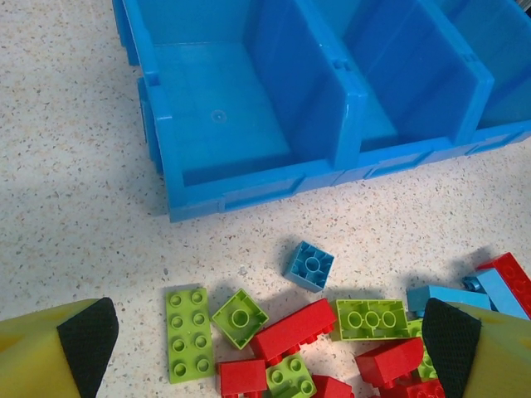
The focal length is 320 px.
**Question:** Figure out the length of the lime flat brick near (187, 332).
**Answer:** 63 mm

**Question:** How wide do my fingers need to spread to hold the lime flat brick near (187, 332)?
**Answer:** 31 mm

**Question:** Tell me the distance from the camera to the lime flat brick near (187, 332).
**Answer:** 239 mm

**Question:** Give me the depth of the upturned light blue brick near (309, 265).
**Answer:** 282 mm

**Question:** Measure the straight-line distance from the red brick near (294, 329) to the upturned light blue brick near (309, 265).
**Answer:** 61 mm

